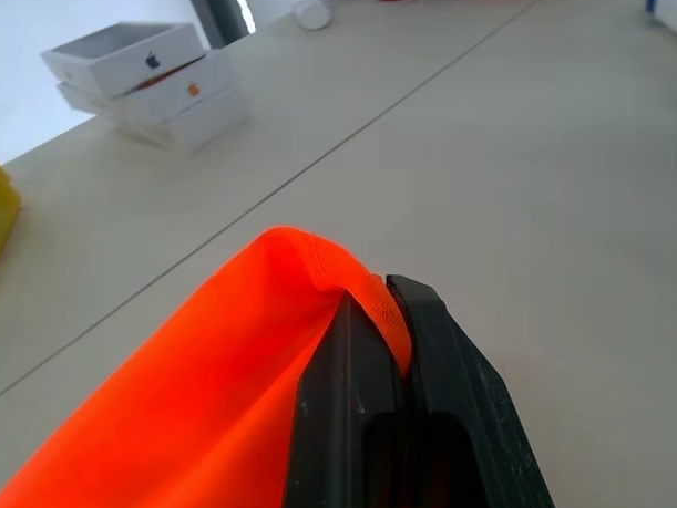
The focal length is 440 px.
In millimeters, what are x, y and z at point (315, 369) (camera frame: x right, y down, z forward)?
(-4, 18, 67)

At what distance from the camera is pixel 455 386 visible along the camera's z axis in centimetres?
6.2

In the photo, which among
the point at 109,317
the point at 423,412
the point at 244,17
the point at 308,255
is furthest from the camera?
the point at 244,17

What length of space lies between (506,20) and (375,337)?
441 mm

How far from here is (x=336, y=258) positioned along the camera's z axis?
88 mm

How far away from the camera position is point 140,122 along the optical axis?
0.366 meters

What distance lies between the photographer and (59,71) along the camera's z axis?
0.408 metres

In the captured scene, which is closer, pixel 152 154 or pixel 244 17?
pixel 152 154

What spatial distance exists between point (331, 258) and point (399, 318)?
0.021 meters

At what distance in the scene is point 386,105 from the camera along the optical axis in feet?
1.116

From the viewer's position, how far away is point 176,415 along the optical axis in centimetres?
10.9

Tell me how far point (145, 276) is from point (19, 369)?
7.8 centimetres

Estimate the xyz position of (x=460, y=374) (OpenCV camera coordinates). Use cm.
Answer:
(1.8, 1.8, 6.4)

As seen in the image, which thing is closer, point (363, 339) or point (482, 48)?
point (363, 339)

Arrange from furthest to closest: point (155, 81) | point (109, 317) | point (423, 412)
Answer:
point (155, 81) > point (109, 317) > point (423, 412)

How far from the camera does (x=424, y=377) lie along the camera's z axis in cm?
6.3

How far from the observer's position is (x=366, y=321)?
0.238 feet

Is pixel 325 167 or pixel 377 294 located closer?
pixel 377 294

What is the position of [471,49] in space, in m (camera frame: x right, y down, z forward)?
(0.116, -0.179, 0.381)

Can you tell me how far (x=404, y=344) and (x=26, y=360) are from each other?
0.246 m

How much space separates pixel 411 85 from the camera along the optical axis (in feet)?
1.168
